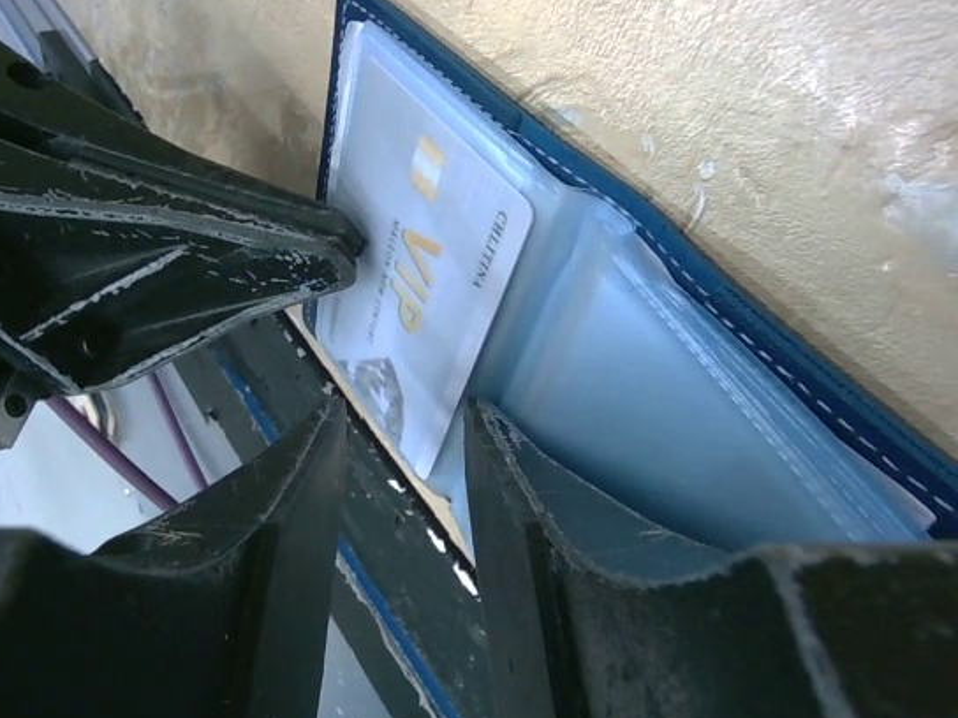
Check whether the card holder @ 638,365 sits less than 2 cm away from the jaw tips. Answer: no
